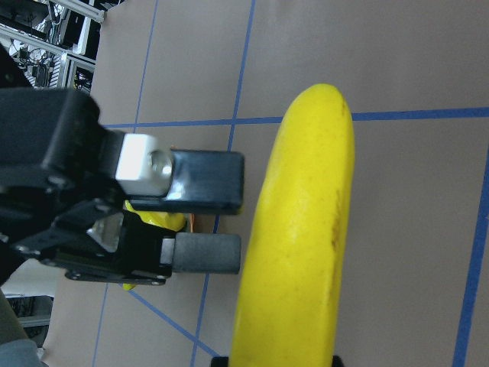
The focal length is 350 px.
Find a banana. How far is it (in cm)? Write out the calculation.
Location: (291, 282)
Edges: (253, 222), (345, 233)
Size in pixels = sqrt((345 - 253)^2 + (233 - 222)^2) = 93 px
Real size ≈ 3.8 cm
Depth = focal length * real size / size in pixels = 350 * 3.8 / 93 = 14.3 cm
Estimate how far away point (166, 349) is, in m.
0.69
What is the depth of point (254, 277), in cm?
14.0
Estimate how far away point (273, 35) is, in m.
0.59
